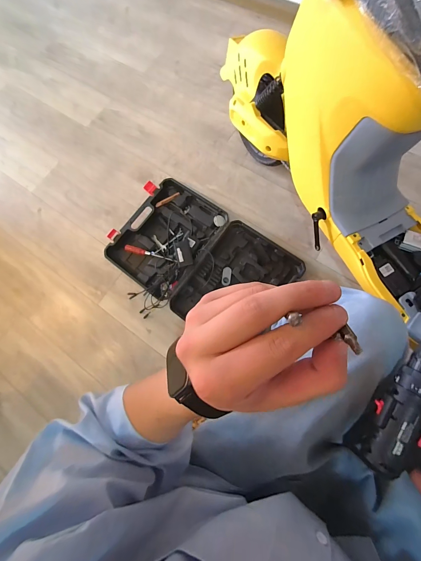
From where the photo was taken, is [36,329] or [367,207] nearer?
[367,207]

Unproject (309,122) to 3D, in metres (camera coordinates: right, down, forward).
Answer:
(0.239, -0.380, 0.590)

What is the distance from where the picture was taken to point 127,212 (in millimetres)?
1065

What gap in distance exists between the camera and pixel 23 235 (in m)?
1.116

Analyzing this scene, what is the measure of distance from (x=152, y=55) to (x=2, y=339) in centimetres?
139.1

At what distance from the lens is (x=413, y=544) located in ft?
1.079

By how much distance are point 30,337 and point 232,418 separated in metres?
0.905

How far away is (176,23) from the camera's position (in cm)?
124.6

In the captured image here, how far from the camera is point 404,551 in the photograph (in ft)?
1.092

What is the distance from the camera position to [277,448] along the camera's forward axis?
35.9 centimetres

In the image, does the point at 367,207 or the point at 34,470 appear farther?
the point at 367,207

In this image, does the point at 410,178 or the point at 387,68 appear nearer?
the point at 387,68

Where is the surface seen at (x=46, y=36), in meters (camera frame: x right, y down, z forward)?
(-0.862, -1.304, 1.361)

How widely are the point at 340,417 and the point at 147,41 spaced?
170.2 cm

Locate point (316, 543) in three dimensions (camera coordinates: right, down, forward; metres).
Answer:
(0.121, 0.293, 0.307)

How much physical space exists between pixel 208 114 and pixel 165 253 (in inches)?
26.97

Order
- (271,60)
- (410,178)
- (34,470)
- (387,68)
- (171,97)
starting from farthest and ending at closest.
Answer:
(171,97) → (410,178) → (271,60) → (387,68) → (34,470)

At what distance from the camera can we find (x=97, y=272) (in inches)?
39.99

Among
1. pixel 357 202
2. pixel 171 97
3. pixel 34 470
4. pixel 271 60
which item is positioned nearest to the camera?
pixel 34 470

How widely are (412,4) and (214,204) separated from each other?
28.95 inches

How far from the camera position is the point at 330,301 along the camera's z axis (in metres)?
0.146

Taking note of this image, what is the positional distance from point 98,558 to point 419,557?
1.244 ft

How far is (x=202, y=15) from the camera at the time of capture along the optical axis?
1.222 meters
